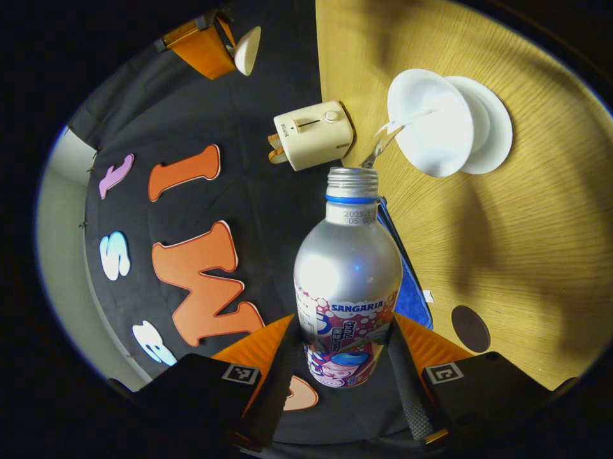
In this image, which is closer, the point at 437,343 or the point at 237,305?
the point at 437,343

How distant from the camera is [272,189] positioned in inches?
23.13

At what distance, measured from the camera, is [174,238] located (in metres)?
0.558

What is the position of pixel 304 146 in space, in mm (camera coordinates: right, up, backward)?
(-9, 206, -418)

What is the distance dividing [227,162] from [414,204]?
577mm

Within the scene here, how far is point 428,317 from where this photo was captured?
32.1 cm

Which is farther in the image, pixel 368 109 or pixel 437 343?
pixel 368 109

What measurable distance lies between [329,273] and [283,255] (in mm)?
477

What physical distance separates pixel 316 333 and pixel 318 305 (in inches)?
0.98

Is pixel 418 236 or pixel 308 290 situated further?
pixel 418 236

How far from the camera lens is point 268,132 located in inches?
25.45

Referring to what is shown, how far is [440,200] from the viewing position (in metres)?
0.221

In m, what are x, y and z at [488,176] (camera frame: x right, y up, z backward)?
(0.165, 0.059, -0.127)

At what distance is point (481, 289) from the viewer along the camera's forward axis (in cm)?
16.6

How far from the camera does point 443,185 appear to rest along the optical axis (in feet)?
0.674

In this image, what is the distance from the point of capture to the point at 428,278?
11.98 inches

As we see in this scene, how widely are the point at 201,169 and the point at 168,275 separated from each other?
0.405 metres

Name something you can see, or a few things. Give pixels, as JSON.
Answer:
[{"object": "teacup", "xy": [431, 121]}, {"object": "water bottle", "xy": [347, 280]}]
